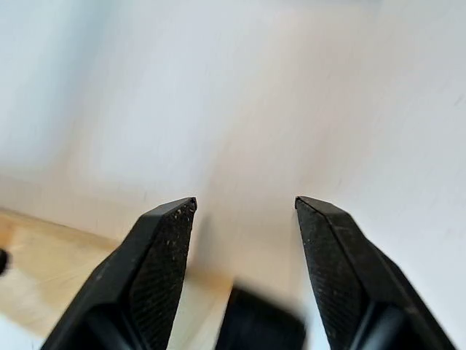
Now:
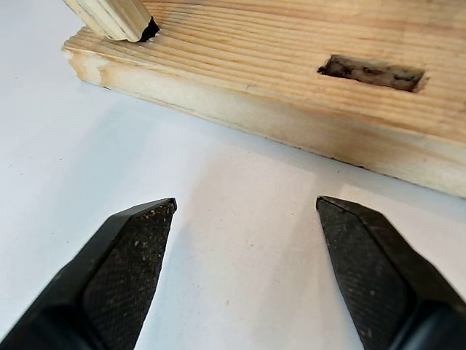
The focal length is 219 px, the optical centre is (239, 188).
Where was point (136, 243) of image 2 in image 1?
on the gripper
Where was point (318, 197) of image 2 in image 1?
on the gripper
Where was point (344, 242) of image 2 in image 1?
on the gripper
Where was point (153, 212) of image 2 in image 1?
on the gripper
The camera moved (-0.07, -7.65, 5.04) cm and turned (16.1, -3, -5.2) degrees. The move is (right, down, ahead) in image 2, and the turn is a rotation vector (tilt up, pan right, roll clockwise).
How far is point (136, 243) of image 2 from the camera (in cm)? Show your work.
Match in image 1: it moves with the camera, so can't triangulate
Estimated depth ≈ 6.8 cm
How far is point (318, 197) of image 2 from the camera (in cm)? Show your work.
Match in image 1: it moves with the camera, so can't triangulate
Estimated depth ≈ 10.1 cm
